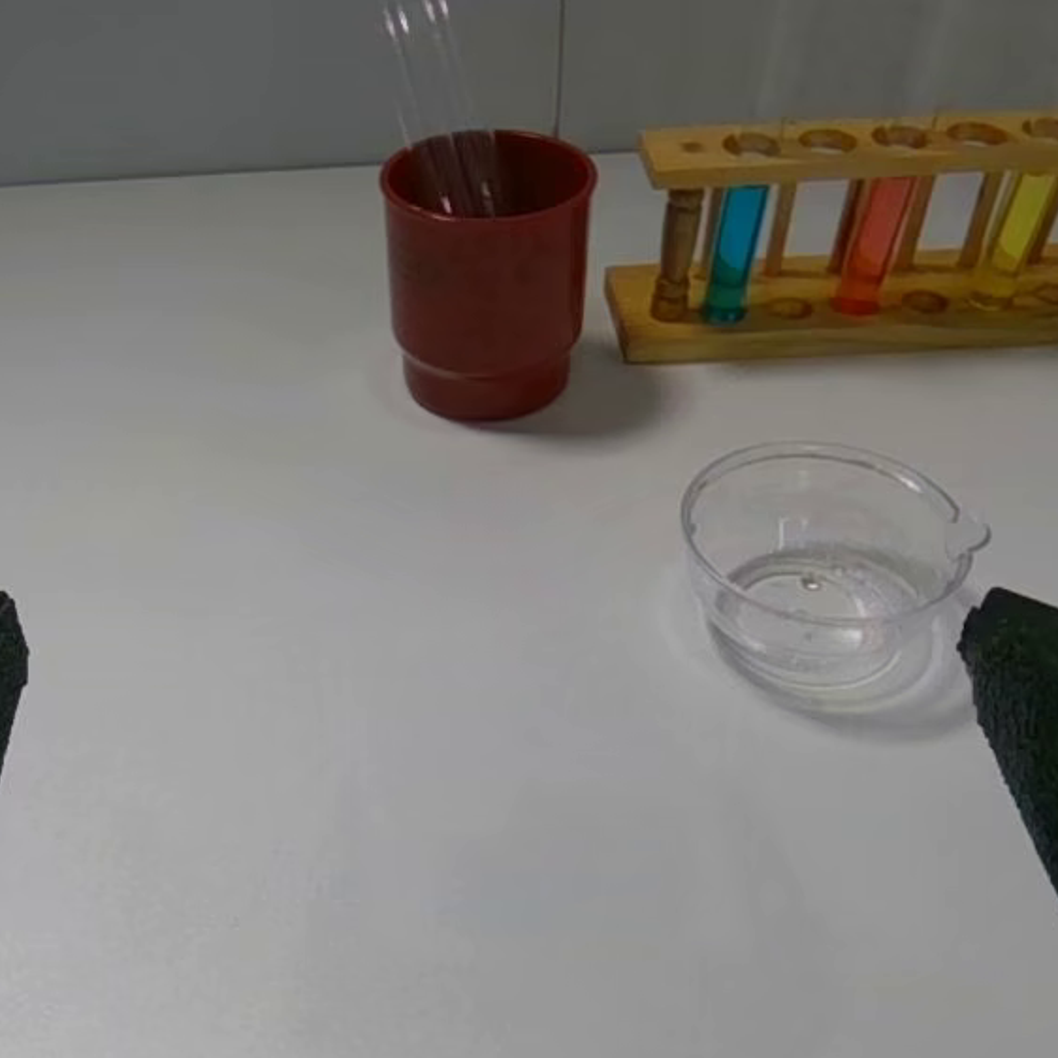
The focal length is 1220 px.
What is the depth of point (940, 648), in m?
0.384
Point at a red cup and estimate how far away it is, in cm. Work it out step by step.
Location: (482, 272)
Edges: (390, 284), (585, 267)
Size in the image = sqrt((585 - 390)^2 + (284 - 267)^2) = 196 px
Real size ≈ 7.4 cm
Distance = focal length * real size / size in the image = 1220 * 7.4 / 196 = 46.1 cm
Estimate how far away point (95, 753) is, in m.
0.374
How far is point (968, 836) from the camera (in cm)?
33.7
